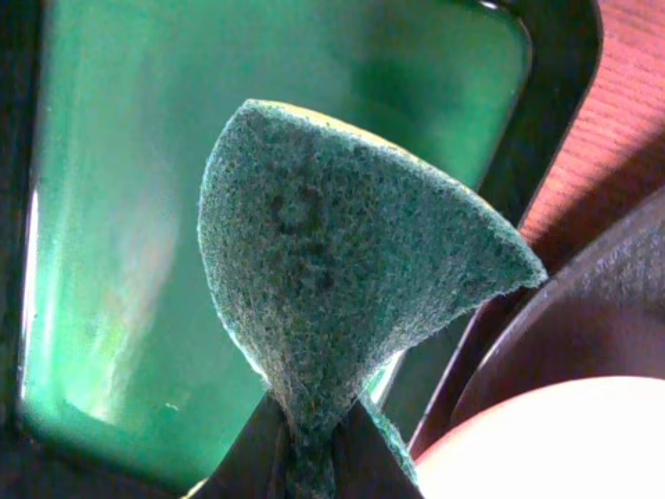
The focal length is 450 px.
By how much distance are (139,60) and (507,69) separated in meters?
0.135

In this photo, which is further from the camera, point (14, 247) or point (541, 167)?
point (14, 247)

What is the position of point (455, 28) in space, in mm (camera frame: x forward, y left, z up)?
(154, -41, 75)

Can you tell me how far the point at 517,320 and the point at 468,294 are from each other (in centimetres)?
11.5

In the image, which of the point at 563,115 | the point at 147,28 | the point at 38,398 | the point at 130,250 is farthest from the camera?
the point at 38,398

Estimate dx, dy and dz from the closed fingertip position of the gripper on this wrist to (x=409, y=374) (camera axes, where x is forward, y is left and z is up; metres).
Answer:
(0.099, -0.038, -0.020)

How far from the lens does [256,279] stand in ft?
0.260

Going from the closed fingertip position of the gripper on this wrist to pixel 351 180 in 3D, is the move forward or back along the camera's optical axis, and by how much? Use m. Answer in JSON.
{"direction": "back", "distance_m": 0.019}

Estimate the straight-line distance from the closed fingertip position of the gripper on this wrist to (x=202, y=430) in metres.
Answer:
0.155

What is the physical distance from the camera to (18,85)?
0.163 meters

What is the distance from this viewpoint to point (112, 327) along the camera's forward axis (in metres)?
0.210

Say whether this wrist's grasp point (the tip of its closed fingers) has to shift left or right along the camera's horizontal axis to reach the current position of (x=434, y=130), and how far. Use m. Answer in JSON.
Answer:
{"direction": "right", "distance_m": 0.043}

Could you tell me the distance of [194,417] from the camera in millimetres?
224

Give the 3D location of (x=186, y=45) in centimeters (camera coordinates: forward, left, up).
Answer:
(16.4, 5.5, 7.6)

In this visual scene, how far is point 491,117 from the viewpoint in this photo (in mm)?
162

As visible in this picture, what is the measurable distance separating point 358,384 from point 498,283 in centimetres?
3.2

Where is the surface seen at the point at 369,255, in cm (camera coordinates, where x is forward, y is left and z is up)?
(7.6, -0.6, -0.1)

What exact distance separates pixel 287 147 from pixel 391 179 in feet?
0.062

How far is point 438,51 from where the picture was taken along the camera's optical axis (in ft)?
0.516

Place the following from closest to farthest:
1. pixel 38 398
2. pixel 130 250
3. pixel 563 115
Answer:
1. pixel 563 115
2. pixel 130 250
3. pixel 38 398

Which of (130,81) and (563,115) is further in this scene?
(130,81)

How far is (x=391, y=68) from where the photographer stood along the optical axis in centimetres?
16.1

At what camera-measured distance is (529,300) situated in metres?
0.182

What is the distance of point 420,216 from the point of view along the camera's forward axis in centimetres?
7.8

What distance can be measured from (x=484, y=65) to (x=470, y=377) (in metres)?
0.128

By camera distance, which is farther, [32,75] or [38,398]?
[38,398]
